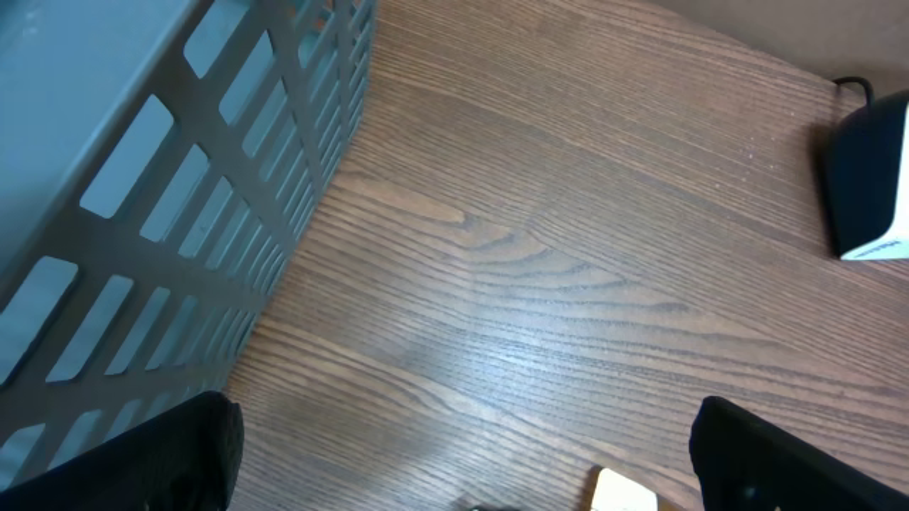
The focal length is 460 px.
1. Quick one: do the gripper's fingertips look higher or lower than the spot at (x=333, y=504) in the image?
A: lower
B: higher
B
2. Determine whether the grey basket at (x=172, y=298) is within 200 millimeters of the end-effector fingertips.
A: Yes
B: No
A
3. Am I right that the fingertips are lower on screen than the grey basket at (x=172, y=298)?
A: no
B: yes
B
